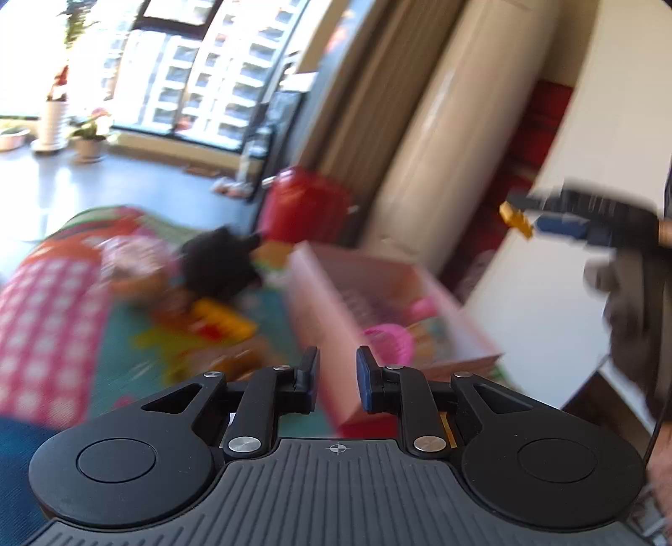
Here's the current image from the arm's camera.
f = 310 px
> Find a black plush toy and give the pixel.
219,265
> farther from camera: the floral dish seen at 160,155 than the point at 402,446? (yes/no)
Not found.
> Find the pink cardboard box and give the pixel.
319,303
